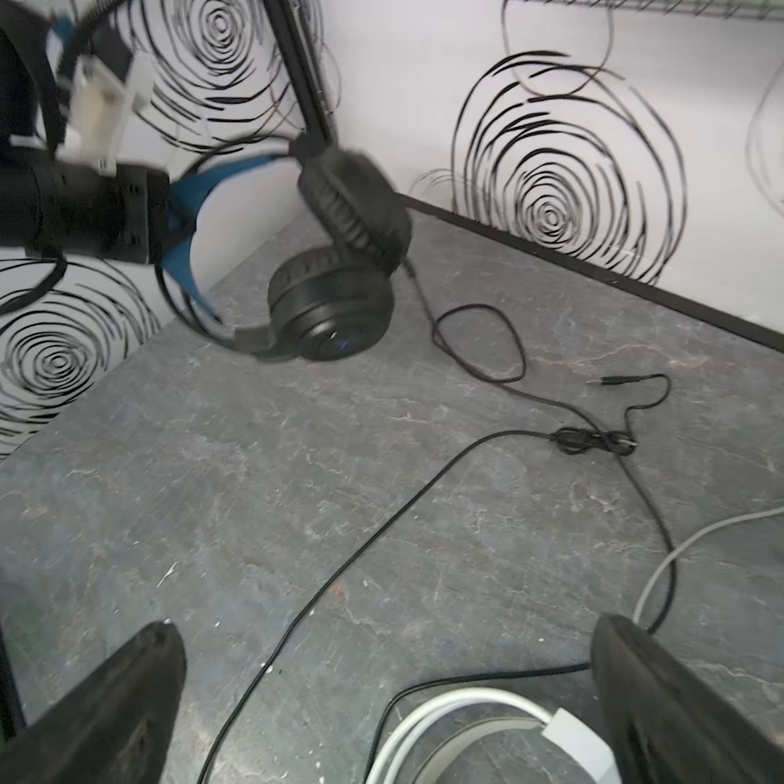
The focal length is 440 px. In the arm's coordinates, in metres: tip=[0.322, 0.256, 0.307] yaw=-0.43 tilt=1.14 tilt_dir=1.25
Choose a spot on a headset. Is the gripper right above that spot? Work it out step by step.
Headset: pixel (332, 300)
Going straight down, the gripper lands at: (468, 718)
Gap right in the picture ~ -0.060 m
Gap up in the picture ~ 0.230 m
Picture right, in the arm's axes = (cos(yaw), sin(yaw)) = (cos(-0.43), sin(-0.43)) = (0.909, -0.417)
Picture up, in the arm's axes = (-sin(yaw), cos(yaw)) = (0.417, 0.909)
Move = gap right * picture right + gap up * picture up = -0.060 * (0.909, -0.417) + 0.230 * (0.417, 0.909) = (0.041, 0.234) m
Goal = tip + move = (0.322, 0.256) + (0.041, 0.234) = (0.363, 0.490) m
Length of the move = sqrt(0.041**2 + 0.234**2) = 0.238 m
Lined up (within 0.02 m)? 0.238 >= 0.02, so no
